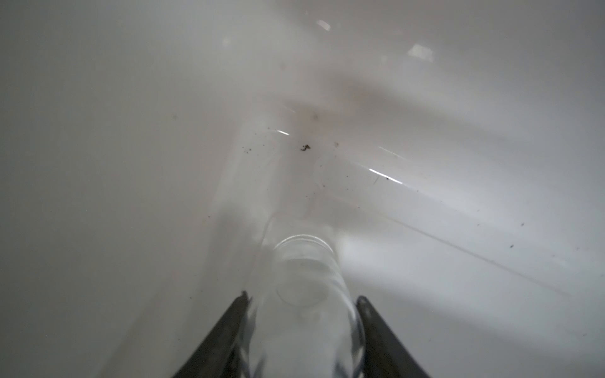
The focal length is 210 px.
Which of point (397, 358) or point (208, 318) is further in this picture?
point (208, 318)

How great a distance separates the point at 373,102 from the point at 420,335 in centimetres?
13.5

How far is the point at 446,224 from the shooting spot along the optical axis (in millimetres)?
124

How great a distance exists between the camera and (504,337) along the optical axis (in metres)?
0.13

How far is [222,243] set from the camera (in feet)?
0.41

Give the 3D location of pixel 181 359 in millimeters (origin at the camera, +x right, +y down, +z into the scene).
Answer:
(-75, 100, 133)

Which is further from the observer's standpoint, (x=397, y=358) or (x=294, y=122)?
(x=294, y=122)

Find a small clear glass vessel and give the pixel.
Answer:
(306, 295)

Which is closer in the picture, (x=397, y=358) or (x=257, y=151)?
(x=397, y=358)

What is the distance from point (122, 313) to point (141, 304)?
0.043 ft

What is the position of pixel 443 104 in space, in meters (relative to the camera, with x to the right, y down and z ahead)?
(0.077, -0.043, 0.115)

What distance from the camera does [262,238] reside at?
126mm

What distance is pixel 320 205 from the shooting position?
0.406 ft

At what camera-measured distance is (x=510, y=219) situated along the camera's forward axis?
12.3 centimetres

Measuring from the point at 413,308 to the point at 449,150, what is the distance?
9.0 centimetres

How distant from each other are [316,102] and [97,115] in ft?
0.40

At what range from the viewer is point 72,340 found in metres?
0.13

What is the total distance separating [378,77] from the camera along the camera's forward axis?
11.4 cm
